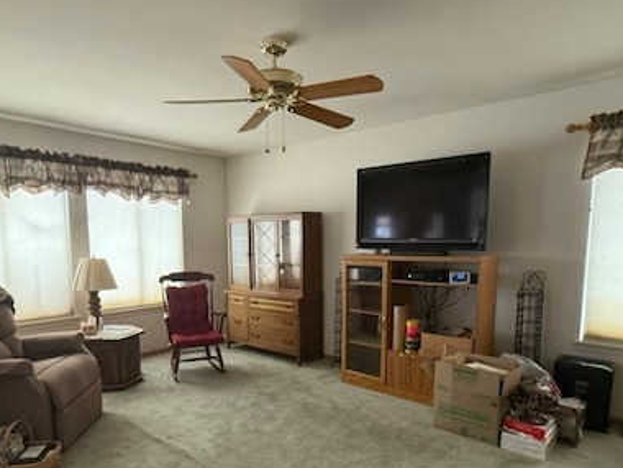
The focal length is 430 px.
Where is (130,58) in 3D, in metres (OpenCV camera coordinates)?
(-1.12, -1.05, 2.70)

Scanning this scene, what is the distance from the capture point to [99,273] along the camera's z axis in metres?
3.81

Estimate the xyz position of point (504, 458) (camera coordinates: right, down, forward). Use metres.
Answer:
(1.19, 1.41, 2.63)

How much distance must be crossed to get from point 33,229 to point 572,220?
4655mm

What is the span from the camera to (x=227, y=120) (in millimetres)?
4036

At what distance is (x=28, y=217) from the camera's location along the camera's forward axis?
3.94 metres

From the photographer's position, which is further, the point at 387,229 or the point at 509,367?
the point at 387,229

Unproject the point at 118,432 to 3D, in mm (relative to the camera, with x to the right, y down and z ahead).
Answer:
(-1372, 1410, 2778)

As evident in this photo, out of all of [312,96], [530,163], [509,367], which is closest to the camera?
[312,96]

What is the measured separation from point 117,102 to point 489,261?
3.21 m

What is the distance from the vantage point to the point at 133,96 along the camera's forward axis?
3352 millimetres

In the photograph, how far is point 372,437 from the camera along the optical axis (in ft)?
9.37

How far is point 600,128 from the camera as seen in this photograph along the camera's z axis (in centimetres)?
330

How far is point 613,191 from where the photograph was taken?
334 cm

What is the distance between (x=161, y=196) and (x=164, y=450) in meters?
3.14

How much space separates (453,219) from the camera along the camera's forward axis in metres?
3.68

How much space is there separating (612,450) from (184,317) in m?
3.63

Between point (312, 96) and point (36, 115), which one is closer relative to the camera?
point (312, 96)

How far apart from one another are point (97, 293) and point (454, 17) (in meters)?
3.60

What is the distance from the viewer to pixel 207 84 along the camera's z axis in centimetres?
318

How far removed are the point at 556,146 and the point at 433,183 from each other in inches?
35.2

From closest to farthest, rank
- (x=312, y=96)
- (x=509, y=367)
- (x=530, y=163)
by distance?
(x=312, y=96) → (x=509, y=367) → (x=530, y=163)
